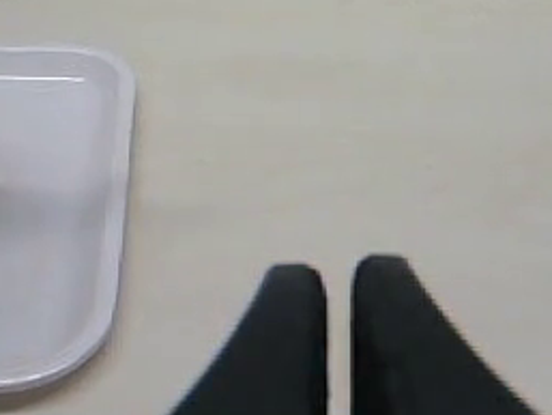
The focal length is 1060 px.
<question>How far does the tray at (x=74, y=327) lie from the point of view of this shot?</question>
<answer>The depth is 37.7 cm.</answer>
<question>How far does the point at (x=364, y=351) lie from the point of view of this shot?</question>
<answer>The depth is 9.9 cm.</answer>
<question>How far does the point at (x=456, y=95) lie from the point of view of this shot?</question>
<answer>The depth is 49.7 cm.</answer>
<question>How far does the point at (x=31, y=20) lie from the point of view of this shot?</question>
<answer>The depth is 53.0 cm.</answer>
